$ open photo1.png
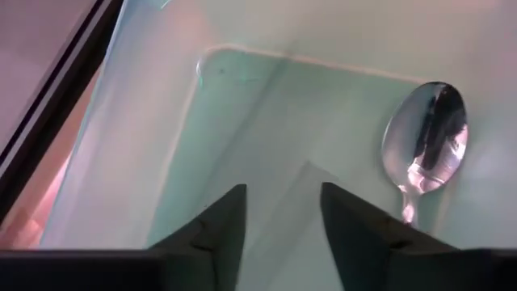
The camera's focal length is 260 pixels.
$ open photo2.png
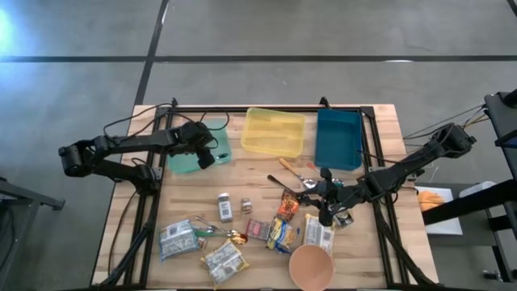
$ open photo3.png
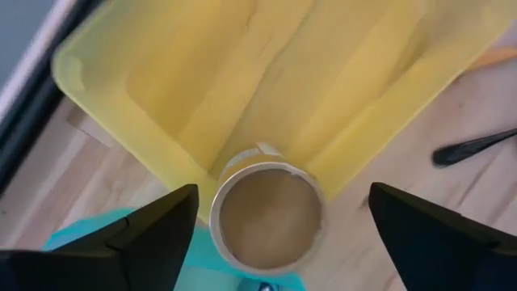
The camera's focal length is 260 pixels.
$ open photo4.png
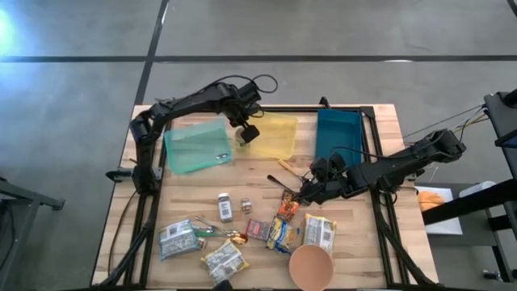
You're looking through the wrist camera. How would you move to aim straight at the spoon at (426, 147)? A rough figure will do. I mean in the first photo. About 8 cm to the right and 1 cm up.
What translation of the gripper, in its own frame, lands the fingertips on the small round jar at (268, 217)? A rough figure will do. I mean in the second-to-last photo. The move is 1 cm to the left, 2 cm down and 1 cm forward.
